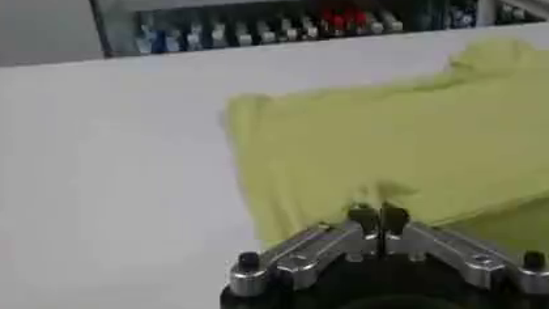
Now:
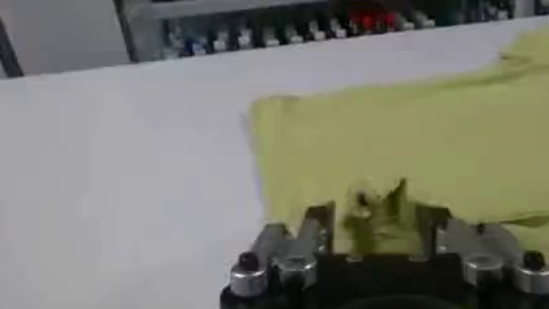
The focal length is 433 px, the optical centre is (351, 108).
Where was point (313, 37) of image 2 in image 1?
[285, 34]
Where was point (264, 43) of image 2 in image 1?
[237, 38]
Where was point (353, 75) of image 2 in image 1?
[321, 76]
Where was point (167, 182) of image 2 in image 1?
[155, 169]
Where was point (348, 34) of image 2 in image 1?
[319, 33]
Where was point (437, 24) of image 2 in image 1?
[403, 26]
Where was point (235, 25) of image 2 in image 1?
[209, 19]
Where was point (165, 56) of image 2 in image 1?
[138, 50]
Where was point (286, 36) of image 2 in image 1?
[259, 31]
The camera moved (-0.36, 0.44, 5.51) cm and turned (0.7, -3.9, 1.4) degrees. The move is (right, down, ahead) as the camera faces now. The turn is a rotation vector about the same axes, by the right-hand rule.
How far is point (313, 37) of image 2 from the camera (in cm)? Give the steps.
Match in image 1: (285, 34)
Lens distortion: small
Without the rotation = (285, 34) rotated by (-0.7, 3.9, -1.4) degrees = (313, 41)
Disparity in y = 41 - 37 = 4 px, too small to triangulate
Depth by eye: about 135.9 cm
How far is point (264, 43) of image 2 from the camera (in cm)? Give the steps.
Match in image 1: (237, 38)
Lens distortion: small
Without the rotation = (237, 38) rotated by (-0.7, 3.9, -1.4) degrees = (267, 47)
Disparity in y = 47 - 43 = 4 px, too small to triangulate
Depth by eye: about 133.2 cm
